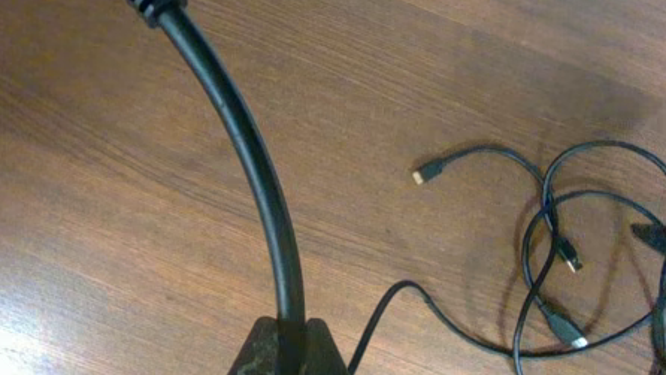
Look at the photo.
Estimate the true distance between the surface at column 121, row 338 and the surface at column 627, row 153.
Just about 0.530 meters.
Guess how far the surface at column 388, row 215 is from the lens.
0.480 meters, roughly.
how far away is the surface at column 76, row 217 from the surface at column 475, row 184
0.392 meters
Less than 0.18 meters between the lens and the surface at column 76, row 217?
no
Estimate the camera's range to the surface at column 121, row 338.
Estimated at 0.448 meters.
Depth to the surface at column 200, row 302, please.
About 0.457 meters from the camera.
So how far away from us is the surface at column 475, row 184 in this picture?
The camera is 0.490 meters from the surface at column 475, row 184.
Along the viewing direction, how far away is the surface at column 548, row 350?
Roughly 0.479 meters.
